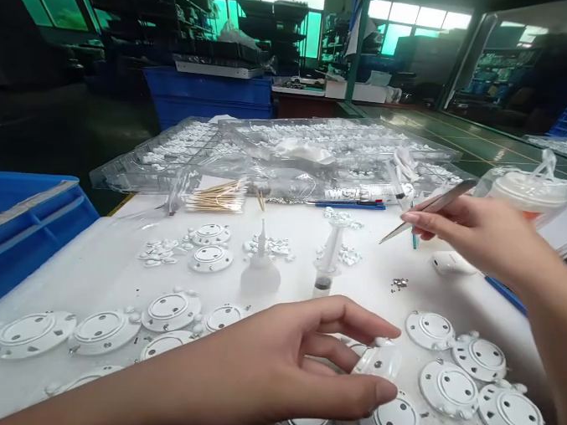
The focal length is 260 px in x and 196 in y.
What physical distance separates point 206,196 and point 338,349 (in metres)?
0.31

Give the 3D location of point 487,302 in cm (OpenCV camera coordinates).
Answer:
(21.3, 12.5, 23.4)

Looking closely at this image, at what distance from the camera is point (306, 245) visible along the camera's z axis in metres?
0.32

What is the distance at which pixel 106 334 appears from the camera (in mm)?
208

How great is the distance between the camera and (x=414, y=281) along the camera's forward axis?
0.868ft

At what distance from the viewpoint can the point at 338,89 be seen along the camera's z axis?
1.64 m

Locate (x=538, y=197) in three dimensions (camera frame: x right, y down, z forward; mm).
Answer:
(280, -23, 246)

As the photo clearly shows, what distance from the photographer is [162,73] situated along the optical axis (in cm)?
159.5

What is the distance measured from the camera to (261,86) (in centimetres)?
159.1

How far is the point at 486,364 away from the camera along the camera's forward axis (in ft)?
0.56

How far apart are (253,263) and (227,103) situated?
1.70m

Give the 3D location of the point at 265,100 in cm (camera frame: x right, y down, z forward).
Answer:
(-8.5, -87.0, 165.9)

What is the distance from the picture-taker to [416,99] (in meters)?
1.78

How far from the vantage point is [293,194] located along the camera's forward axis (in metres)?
0.41

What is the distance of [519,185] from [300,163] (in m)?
0.32
